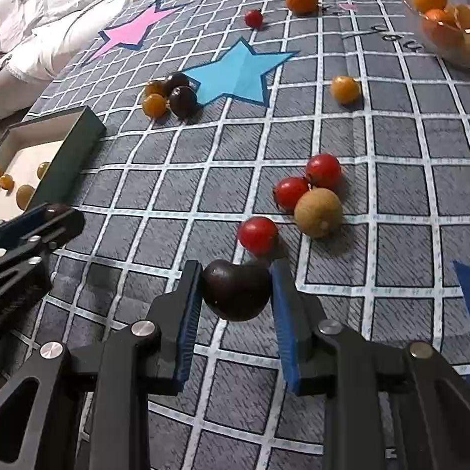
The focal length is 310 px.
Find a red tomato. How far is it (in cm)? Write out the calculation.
Location: (257, 234)
Endpoints: (245, 221), (272, 248)
Apparent span = √((272 - 245)² + (248 - 221)²) = 38 px
Actual span ≈ 2.1 cm
Depth = focal length · actual span / apparent span = 310 · 2.1 / 38 = 17.1 cm
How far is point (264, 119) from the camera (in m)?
0.237
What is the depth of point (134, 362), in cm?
6.1
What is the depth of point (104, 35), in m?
0.525
